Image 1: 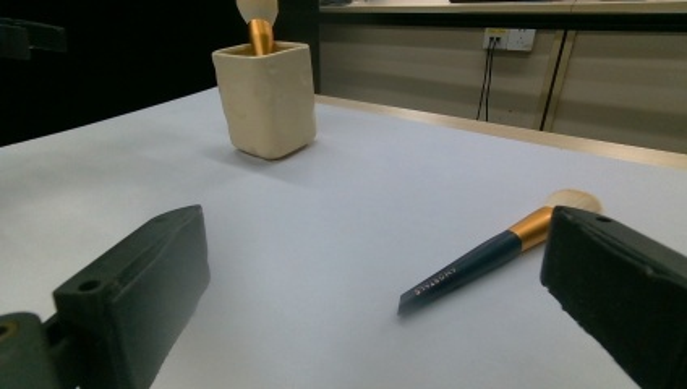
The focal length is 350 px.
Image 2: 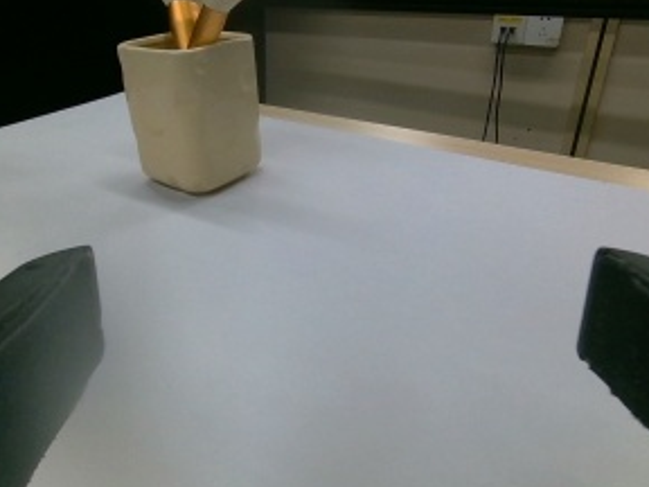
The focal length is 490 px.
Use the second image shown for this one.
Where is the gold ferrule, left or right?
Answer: left
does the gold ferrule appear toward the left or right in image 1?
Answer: right
